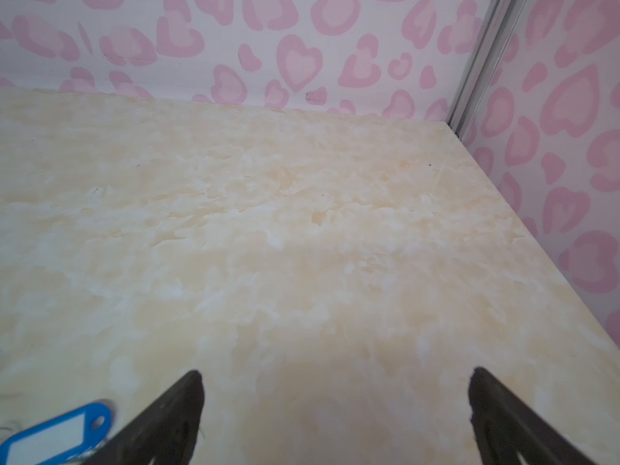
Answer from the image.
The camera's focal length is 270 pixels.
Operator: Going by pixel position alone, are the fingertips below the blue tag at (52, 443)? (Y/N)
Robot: N.
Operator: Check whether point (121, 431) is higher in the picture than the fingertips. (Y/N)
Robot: N.
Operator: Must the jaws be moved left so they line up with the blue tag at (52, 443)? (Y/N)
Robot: Y
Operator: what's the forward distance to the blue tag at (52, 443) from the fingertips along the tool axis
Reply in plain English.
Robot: Still 20 mm.
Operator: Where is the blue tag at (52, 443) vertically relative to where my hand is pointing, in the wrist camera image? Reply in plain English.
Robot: Nudge it 70 mm down.
